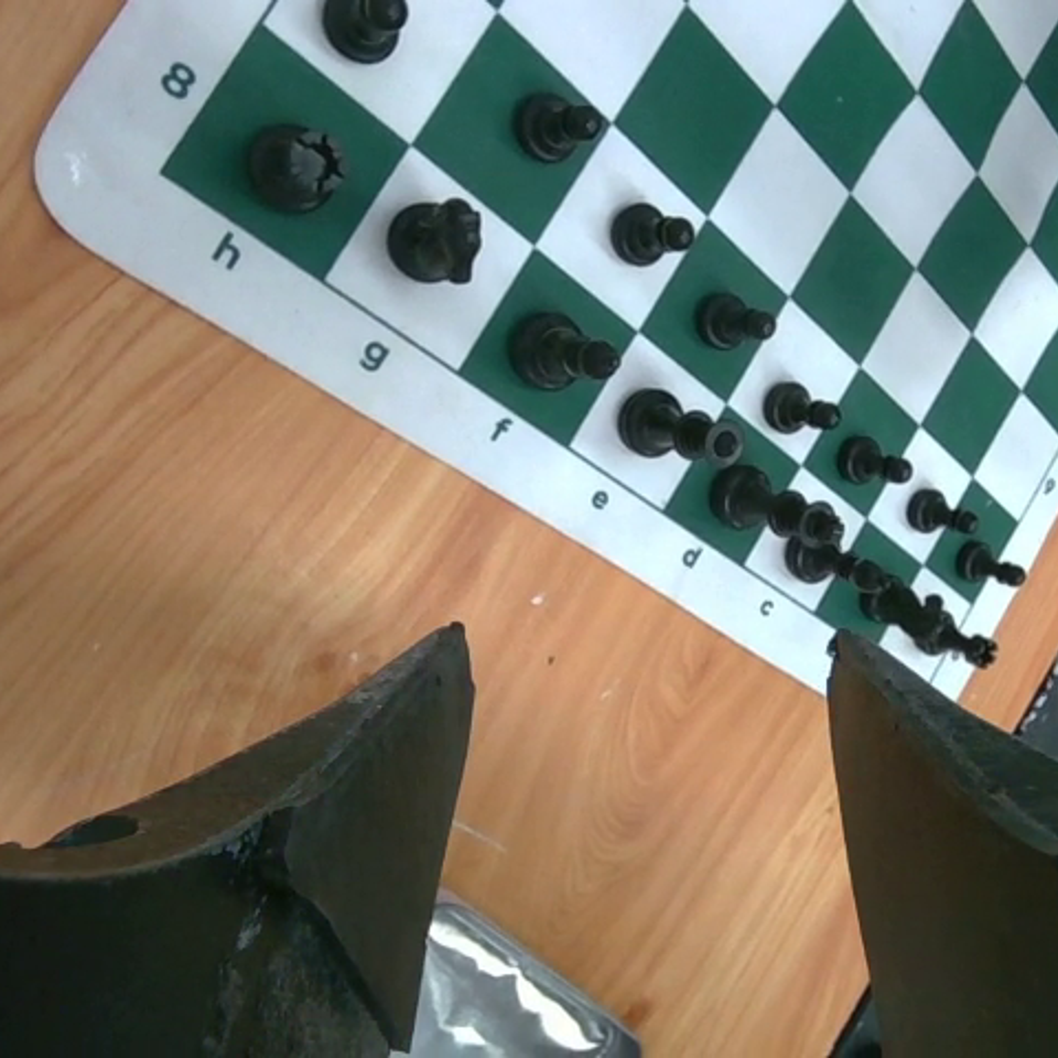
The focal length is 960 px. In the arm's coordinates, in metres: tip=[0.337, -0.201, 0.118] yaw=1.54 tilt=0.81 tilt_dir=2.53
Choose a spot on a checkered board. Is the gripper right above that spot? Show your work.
Checkered board: pixel (931, 159)
Spot straight below the gripper: (432, 515)
Gap right in the picture ≈ 0.162 m
Gap up in the picture ≈ 0.099 m
Picture right, in the arm's axes = (cos(yaw), sin(yaw)) = (cos(1.54), sin(1.54)) = (0.031, 1.000)
Picture up, in the arm's axes = (-sin(yaw), cos(yaw)) = (-1.000, 0.031)
Move = gap right · picture right + gap up · picture up = 0.162 · (0.031, 1.000) + 0.099 · (-1.000, 0.031) = (-0.094, 0.165) m
Goal = tip + move = (0.337, -0.201) + (-0.094, 0.165) = (0.243, -0.036) m
Length of the move = √((-0.094)² + 0.165²) = 0.190 m
Lined up (within 0.02 m)? 0.190 ≥ 0.02, so no
